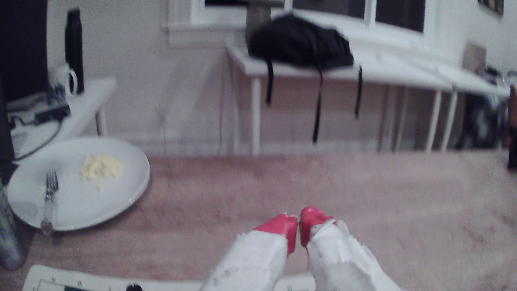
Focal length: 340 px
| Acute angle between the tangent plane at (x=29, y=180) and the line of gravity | 89° |
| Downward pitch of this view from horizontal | 28° |
